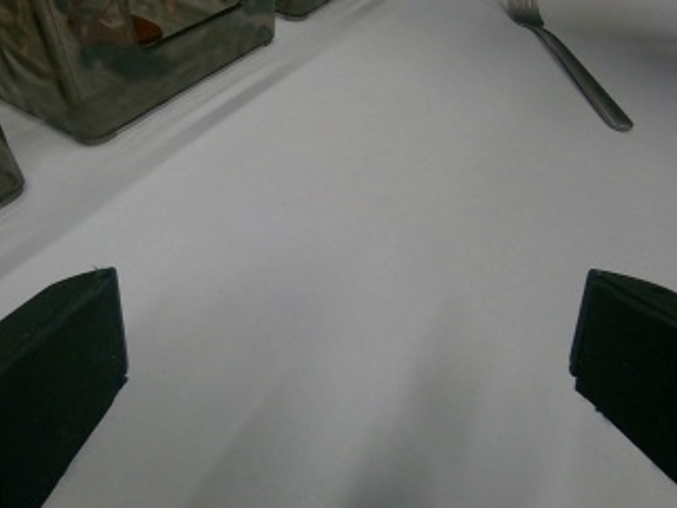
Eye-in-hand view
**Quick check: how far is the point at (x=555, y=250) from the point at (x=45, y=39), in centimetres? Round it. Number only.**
22

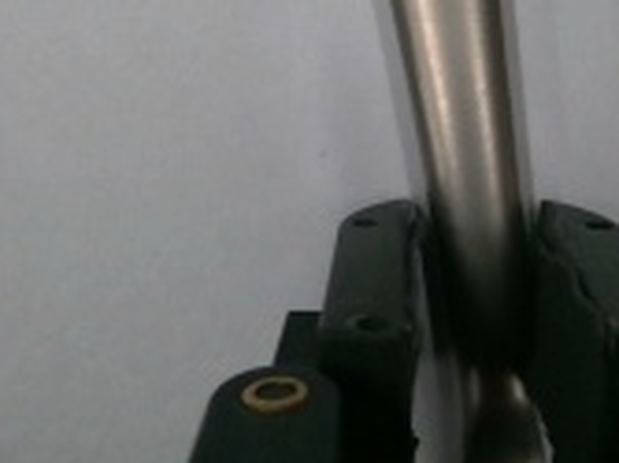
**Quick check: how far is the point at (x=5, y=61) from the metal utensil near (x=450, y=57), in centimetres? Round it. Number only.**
6

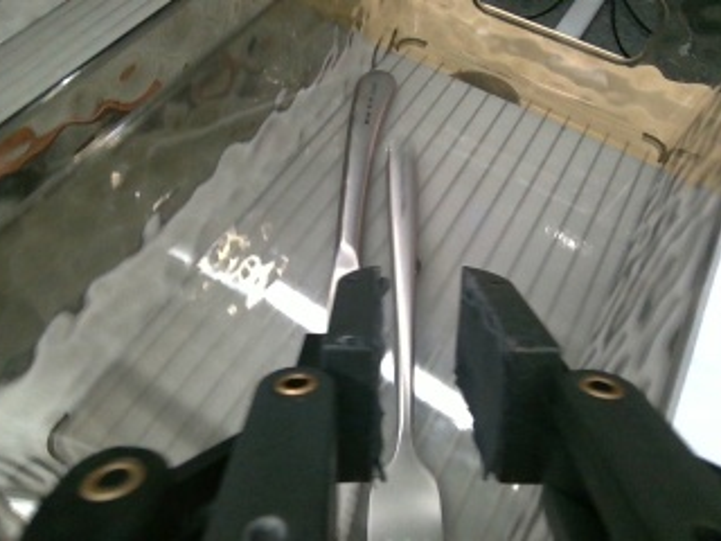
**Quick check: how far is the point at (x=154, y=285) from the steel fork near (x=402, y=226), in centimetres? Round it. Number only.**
10

